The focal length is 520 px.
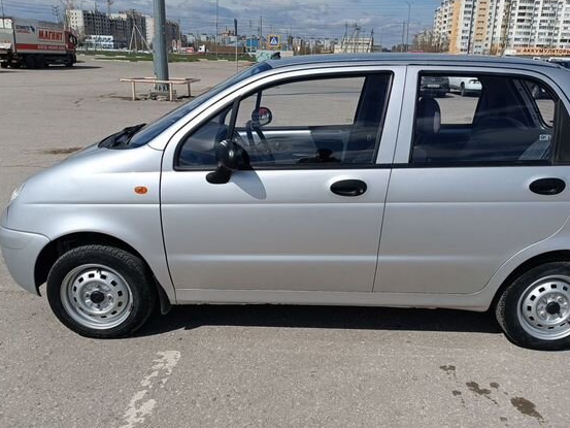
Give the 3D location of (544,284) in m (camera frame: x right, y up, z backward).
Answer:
(1.69, -0.46, -3.27)

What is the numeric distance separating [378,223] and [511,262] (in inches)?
35.3

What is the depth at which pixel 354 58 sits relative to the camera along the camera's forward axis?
3403 millimetres

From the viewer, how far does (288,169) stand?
3163 mm

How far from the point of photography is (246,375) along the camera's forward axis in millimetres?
3150

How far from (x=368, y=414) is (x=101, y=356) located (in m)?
1.75

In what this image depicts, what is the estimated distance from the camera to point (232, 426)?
2.73m

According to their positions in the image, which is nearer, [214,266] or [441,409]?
[441,409]

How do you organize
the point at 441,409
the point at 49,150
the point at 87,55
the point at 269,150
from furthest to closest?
the point at 87,55
the point at 49,150
the point at 269,150
the point at 441,409

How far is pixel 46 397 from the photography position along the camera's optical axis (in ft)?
9.78

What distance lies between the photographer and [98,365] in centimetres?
329

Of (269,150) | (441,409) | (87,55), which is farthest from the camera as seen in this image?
(87,55)

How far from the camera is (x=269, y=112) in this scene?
3.73 metres

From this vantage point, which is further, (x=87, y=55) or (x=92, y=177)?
(x=87, y=55)

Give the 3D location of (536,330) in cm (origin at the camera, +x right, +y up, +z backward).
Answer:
(168, -78, -336)

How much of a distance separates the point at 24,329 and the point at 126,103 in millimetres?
16334

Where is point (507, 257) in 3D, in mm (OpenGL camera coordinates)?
(1404, -273, -3175)

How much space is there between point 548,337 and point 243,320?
2115 mm

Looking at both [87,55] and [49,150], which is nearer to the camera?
[49,150]

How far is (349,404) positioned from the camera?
2.88 metres

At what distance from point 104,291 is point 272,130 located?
1593 mm

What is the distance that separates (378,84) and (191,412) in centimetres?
222

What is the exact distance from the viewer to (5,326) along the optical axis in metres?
3.77
